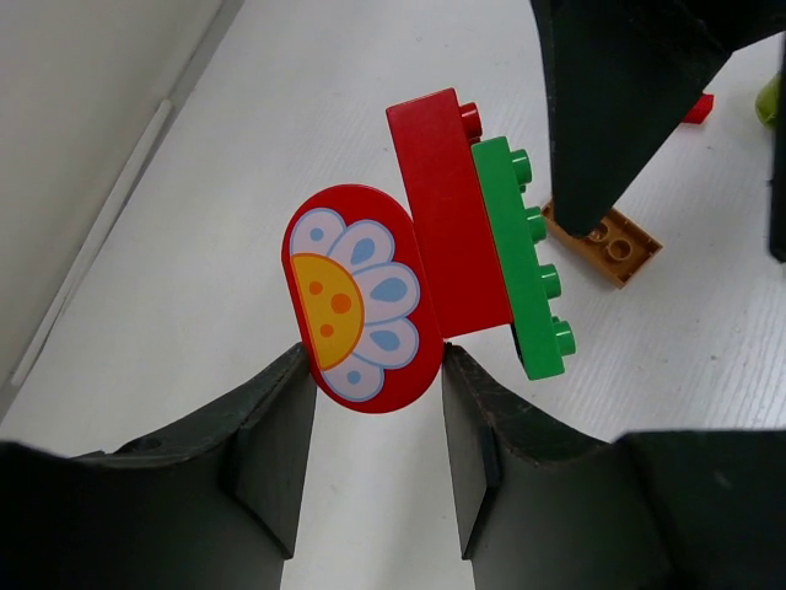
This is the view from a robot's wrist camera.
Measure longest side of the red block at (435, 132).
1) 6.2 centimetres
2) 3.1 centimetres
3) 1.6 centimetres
1
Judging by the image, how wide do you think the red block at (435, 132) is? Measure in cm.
1.9 centimetres
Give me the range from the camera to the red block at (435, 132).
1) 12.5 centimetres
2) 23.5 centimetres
1
